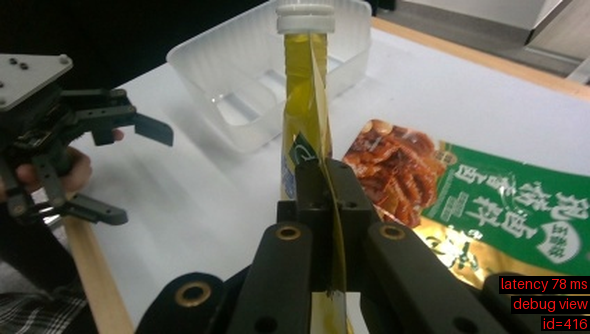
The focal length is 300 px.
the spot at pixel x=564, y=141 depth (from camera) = 0.313 meters
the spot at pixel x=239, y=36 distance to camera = 0.414 meters
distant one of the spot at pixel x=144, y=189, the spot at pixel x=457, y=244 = The spot at pixel x=144, y=189
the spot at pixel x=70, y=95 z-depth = 0.263 meters
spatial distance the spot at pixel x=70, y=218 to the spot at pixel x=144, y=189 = 0.086 meters
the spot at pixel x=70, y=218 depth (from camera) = 0.341 meters
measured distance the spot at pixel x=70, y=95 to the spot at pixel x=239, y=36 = 0.225 meters
